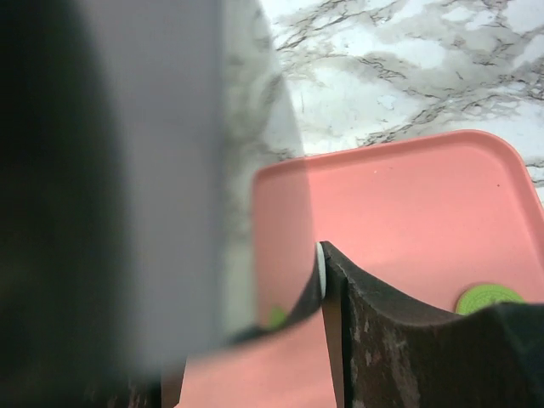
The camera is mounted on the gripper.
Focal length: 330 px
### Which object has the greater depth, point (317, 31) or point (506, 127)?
Point (317, 31).

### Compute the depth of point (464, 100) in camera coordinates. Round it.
About 10 in.

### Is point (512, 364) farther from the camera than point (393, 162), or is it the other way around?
Point (393, 162).

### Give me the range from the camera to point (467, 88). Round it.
About 10 in.

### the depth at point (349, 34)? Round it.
About 12 in.

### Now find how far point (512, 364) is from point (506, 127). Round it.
About 11 in.

